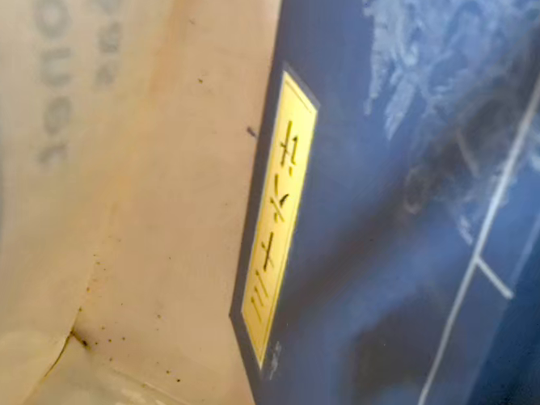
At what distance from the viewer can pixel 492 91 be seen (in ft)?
0.262

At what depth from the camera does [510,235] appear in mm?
77

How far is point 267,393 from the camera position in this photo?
0.180 metres

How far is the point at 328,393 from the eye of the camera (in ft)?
0.453

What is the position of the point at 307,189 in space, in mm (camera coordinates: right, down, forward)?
(11, -3, 150)

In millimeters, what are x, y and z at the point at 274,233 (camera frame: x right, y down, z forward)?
(3, 9, 177)

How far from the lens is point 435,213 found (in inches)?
3.72

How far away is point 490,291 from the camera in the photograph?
8.2 centimetres

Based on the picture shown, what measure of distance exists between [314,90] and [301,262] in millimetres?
45

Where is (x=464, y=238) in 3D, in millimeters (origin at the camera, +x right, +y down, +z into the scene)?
(33, 6, 87)

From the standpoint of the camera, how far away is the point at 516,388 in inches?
3.32

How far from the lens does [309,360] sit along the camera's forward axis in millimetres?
150

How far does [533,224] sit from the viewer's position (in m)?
0.073
